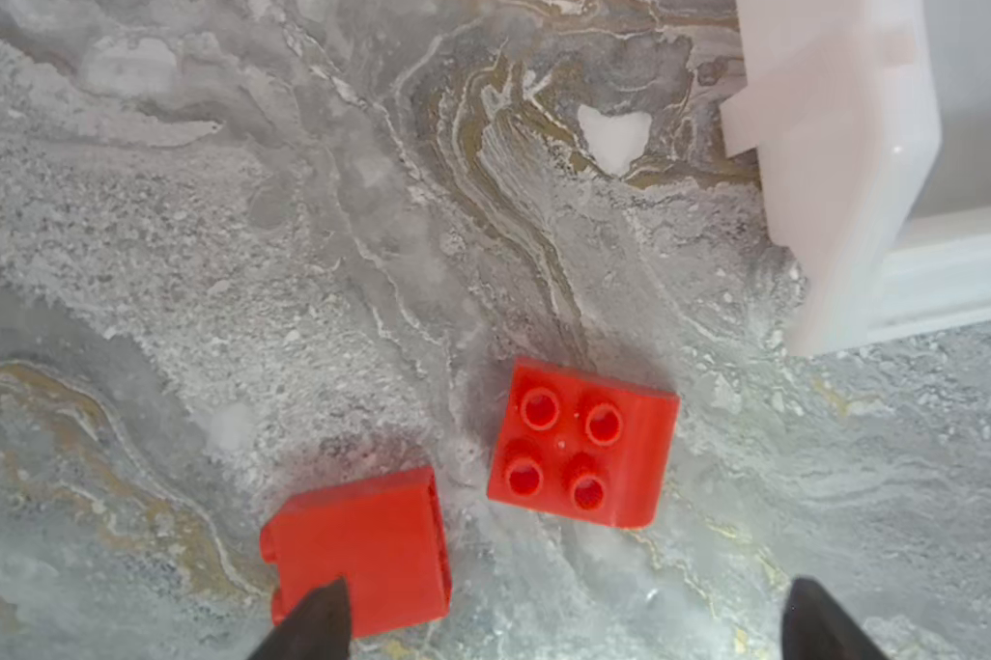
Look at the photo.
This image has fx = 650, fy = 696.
Please say if the small red square plastic brick near (364, 531) is on the left or right of the tool.
1: left 2: right
1

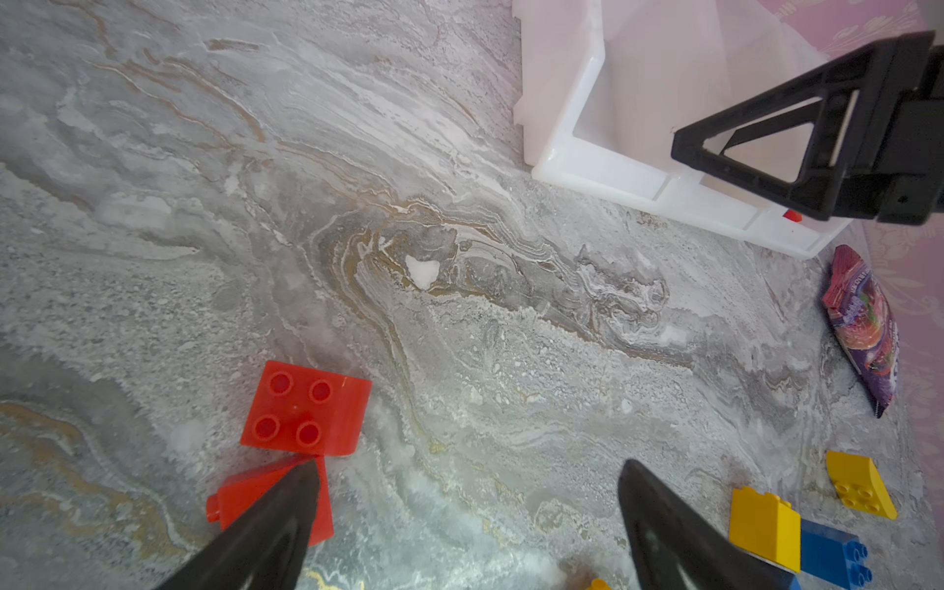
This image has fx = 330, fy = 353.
Please say if the yellow lego near (765, 521) is on the left or right of the tool.
1: right 2: left
1

